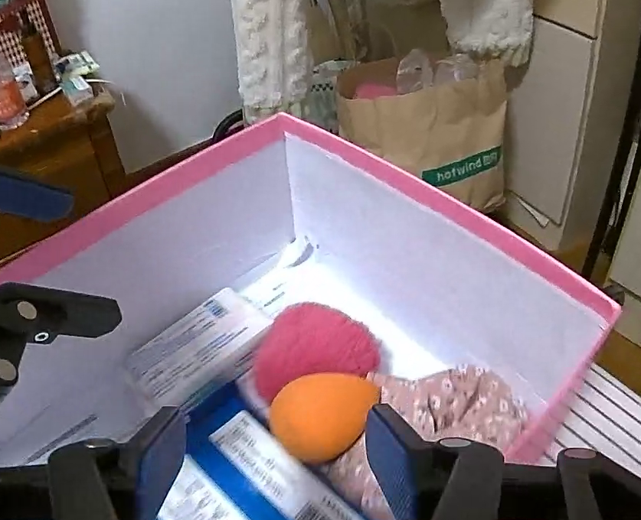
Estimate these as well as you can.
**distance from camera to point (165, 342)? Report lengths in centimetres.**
I'd say 30.6 centimeters.

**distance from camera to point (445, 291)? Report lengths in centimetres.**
I'd say 27.8 centimeters.

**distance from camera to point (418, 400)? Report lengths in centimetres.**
I'd say 25.9 centimeters.

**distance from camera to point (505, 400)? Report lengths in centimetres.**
I'd say 25.8 centimeters.

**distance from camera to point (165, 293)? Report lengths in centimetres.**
I'd say 31.1 centimeters.

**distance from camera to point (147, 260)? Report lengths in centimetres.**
I'd say 29.1 centimeters.

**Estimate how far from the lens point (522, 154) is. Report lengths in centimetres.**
Depth: 121.1 centimeters.

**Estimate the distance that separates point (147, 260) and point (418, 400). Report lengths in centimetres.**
Around 15.5 centimeters, point to point.

